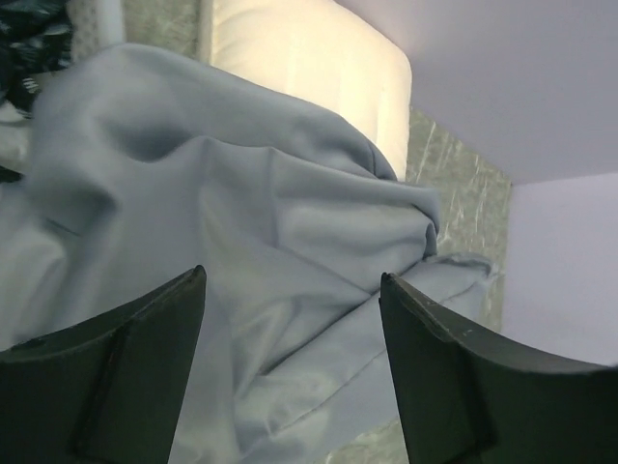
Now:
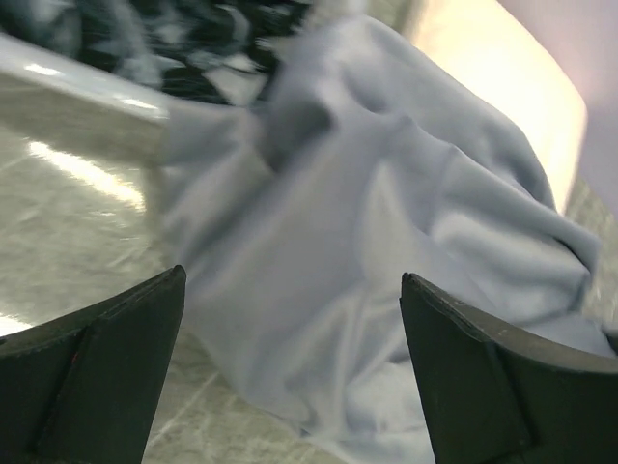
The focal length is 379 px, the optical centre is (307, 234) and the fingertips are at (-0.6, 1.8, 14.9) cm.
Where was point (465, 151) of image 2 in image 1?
[284, 150]
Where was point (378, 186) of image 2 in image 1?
[204, 217]
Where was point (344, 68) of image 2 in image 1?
[107, 121]
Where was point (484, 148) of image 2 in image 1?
[302, 142]
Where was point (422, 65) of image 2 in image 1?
[210, 78]
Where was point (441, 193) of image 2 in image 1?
[274, 197]
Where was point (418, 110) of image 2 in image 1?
[222, 126]
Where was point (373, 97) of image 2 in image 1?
[164, 133]
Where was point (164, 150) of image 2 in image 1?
out of view
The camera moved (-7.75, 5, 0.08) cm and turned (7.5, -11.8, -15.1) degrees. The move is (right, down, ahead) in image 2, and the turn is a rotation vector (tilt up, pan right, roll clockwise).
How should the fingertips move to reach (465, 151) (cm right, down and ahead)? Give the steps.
Match in image 1: (284, 150)
Lens distortion: small
Without the rotation = (284, 150) rotated by (-7.5, 11.8, 15.1) degrees = (378, 207)
Disparity in x = 378 − 465 = -87 px
Pixels from centre = 378 − 307 = 71 px
Depth = (focal length × move right − pixels from centre × move ahead) / disparity = (379 × (-7.75) − 71 × 0.08) / (-87) = (-2937.25 − 5.68) / (-87) = -2942.93 / (-87) = 33.8 cm
Right of the camera ≈ 14.3 cm
Down from the camera ≈ -7.5 cm
From the fingertips = (right, down, depth) − fingertips = (14.3, -7.5, 33.8) − (-0.6, 1.8, 14.9) = (14.9, -9.3, 18.9) cm
Would closing now pinch that exact spot? no
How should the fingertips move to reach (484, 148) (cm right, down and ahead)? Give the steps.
Match in image 1: (302, 142)
Lens distortion: small
Without the rotation = (302, 142) rotated by (-7.5, 11.8, 15.1) degrees = (397, 203)
Disparity in x = 397 − 484 = -87 px
Pixels from centre = 397 − 307 = 90 px
Depth = (focal length × move right − pixels from centre × move ahead) / disparity = (379 × (-7.75) − 90 × 0.08) / (-87) = (-2937.25 − 7.2) / (-87) = -2944.45 / (-87) = 33.8 cm
Right of the camera = (x − centre x) × depth / focal length = (484 − 307) × 33.8 / 379 = 15.8 cm
Down from the camera = (y − centre y) × depth / focal length = (148 − 234) × 33.8 / 379 = -7.7 cm
From the fingertips = (right, down, depth) − fingertips = (15.8, -7.7, 33.8) − (-0.6, 1.8, 14.9) = (16.4, -9.5, 18.9) cm
Would closing now pinch that exact spot? no
